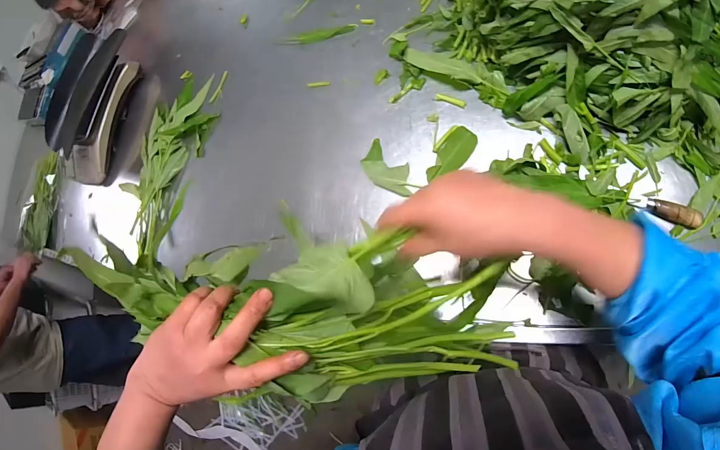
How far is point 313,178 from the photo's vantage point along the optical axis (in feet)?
1.98

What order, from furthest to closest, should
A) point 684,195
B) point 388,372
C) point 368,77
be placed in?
point 368,77
point 684,195
point 388,372

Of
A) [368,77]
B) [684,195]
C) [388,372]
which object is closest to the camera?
[388,372]

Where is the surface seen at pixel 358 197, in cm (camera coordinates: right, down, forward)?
(-0.3, -4.1, 56.8)

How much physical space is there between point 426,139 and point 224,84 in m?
0.47

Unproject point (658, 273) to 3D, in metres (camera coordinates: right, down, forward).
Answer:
(0.204, 0.035, 0.196)

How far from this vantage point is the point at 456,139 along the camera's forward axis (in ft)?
1.75

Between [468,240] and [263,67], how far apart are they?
61.4cm

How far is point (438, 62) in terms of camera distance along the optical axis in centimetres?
55.1

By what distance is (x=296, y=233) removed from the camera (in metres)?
0.49

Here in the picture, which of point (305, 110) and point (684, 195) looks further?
point (305, 110)

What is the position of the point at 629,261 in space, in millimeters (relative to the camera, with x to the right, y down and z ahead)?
(191, 27, 216)

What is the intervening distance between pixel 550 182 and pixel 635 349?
0.28 m

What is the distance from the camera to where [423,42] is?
58.2 cm

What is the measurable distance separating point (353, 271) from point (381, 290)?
2.92 inches

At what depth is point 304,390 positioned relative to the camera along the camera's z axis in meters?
0.27

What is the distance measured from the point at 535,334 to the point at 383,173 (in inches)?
12.43

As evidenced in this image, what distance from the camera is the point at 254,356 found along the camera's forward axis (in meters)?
0.27

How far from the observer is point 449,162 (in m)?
0.53

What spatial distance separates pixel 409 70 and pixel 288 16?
341mm

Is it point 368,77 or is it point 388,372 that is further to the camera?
point 368,77

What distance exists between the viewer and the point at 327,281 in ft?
0.94
